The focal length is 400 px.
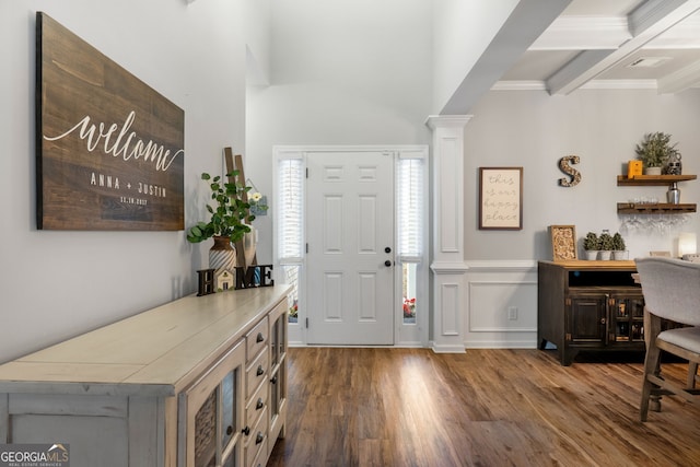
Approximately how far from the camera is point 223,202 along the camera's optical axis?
7.39 feet

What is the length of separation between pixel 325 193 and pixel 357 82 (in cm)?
121

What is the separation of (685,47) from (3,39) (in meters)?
4.36

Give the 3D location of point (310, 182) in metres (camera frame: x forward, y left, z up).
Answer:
(4.23, 0.42, 0.54)

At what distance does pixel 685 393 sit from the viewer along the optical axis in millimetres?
2359

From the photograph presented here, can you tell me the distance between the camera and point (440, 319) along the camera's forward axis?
4059 mm

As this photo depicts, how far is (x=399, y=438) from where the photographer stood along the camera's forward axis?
2.36 meters

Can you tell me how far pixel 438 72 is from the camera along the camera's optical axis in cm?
395

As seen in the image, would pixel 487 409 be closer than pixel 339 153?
Yes

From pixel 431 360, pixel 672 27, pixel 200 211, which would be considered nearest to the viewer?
pixel 200 211

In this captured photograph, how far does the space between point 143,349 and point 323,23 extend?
4.01 metres

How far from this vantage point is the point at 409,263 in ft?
14.0

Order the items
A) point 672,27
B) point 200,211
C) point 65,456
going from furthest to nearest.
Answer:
point 672,27 → point 200,211 → point 65,456

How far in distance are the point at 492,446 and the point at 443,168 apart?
8.51ft

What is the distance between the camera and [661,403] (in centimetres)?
283

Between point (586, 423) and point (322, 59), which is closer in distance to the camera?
point (586, 423)

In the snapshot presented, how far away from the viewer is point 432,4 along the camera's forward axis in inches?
164

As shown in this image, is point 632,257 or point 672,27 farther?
point 632,257

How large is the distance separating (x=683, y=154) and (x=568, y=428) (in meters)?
3.43

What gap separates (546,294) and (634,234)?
1204 millimetres

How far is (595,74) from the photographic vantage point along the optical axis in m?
3.76

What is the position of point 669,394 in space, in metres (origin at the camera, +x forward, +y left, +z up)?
(2.55, -2.04, -1.03)

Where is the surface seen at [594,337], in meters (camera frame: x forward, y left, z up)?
(3.70, -2.26, -0.96)
